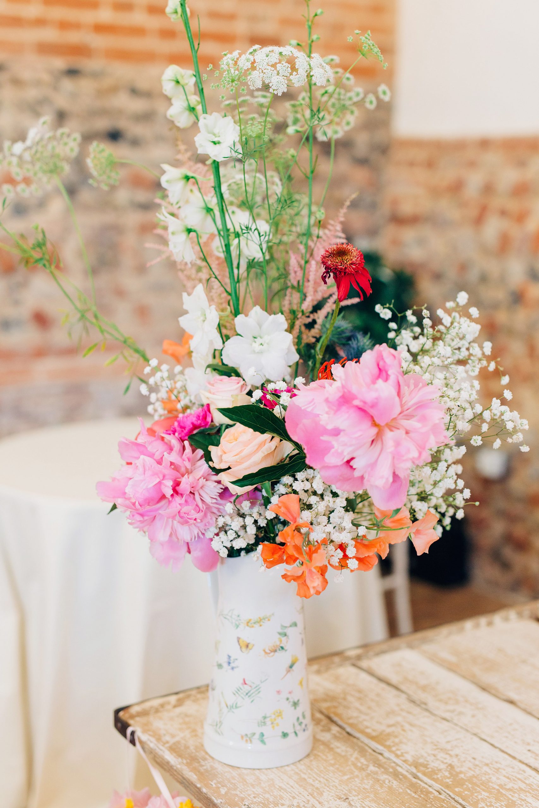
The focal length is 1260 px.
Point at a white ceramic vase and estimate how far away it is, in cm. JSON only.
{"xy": [259, 670], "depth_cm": 121.8}
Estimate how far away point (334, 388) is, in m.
1.07
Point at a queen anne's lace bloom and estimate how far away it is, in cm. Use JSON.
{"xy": [273, 68], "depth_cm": 112.5}
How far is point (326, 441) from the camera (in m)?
1.08
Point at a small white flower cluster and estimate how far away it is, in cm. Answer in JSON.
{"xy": [457, 397], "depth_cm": 118.7}
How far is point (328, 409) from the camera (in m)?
1.07
